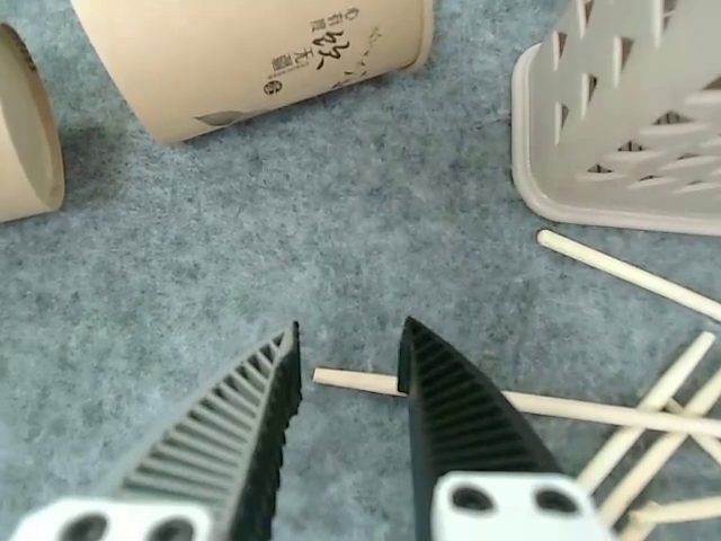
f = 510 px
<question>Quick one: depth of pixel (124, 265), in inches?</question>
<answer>7.2 in</answer>
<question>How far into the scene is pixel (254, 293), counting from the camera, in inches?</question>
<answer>7.1 in</answer>
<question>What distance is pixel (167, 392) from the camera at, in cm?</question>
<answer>17.0 cm</answer>
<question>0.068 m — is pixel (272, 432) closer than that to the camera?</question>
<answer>no</answer>
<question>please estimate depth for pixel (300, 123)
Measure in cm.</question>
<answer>19.8 cm</answer>
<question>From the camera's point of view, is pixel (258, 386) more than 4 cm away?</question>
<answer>yes</answer>
